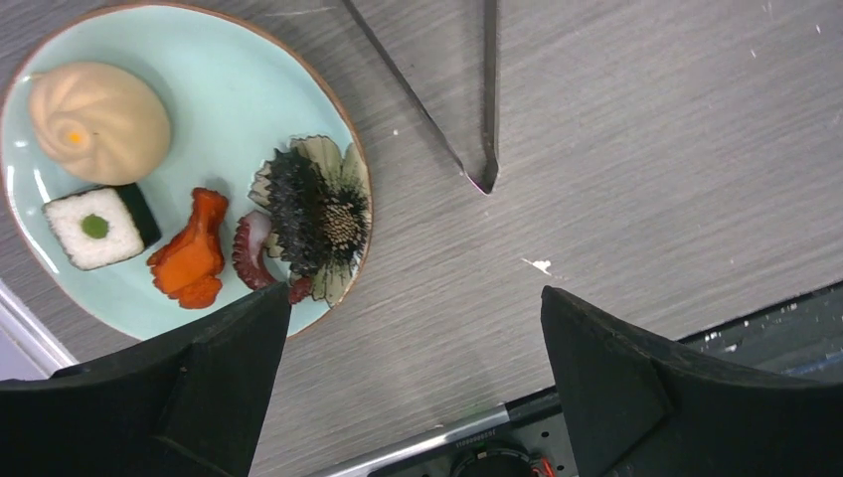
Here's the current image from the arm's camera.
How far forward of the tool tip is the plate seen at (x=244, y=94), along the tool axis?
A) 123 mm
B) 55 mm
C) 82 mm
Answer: A
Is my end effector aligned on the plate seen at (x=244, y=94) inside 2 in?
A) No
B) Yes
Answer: A
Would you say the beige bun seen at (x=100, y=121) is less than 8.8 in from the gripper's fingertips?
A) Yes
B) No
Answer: A
